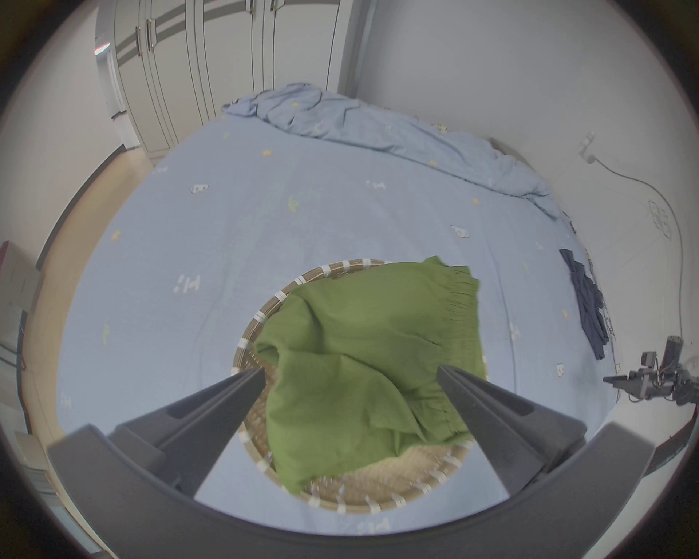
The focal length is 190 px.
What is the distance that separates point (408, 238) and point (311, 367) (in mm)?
294

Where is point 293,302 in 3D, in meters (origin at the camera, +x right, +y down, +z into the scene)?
(-0.053, 0.022, 0.171)

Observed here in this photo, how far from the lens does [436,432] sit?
146 mm

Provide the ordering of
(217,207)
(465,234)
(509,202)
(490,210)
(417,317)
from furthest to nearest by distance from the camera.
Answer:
(509,202), (490,210), (465,234), (217,207), (417,317)

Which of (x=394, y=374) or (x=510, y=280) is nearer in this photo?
(x=394, y=374)

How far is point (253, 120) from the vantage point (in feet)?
1.68

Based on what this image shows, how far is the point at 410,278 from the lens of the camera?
17.3 cm

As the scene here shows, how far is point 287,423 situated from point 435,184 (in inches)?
23.16

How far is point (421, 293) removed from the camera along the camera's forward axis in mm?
165

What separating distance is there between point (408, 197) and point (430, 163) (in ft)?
0.78

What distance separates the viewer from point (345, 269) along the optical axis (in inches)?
8.37

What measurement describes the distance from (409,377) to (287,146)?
1.924ft

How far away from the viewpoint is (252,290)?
25.8 centimetres

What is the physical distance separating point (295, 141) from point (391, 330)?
571 millimetres

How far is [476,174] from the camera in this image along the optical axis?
537 mm

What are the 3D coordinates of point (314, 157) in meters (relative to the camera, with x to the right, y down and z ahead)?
(-0.091, -0.314, 0.428)

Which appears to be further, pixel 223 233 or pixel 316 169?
pixel 316 169

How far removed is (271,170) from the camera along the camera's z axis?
1.255 feet

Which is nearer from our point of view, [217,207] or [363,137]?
[217,207]

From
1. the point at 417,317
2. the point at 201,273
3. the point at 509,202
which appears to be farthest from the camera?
the point at 509,202

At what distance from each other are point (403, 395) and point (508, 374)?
0.26 meters

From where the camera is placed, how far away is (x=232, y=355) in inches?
8.39

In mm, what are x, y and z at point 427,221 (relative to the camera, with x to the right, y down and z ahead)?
(171, -127, 386)
